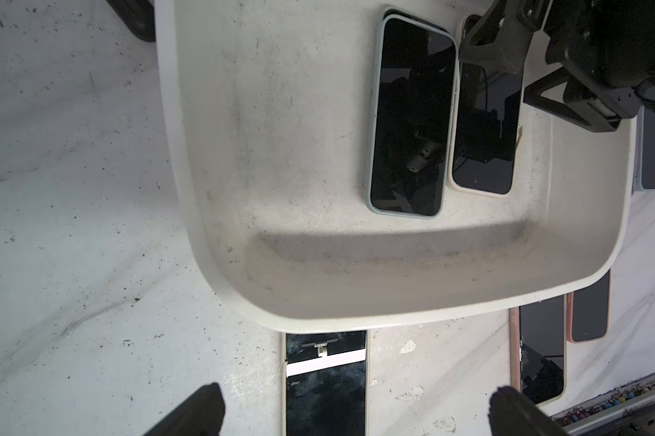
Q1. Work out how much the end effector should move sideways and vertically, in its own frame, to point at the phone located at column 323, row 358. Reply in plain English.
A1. To line the gripper up with the phone located at column 323, row 358 in its own frame, it should move 3.1 centimetres to the left and 10.0 centimetres down.

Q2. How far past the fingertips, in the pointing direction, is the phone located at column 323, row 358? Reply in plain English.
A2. In the gripper's forward direction, the gap from the tips to the phone located at column 323, row 358 measures 10.8 centimetres.

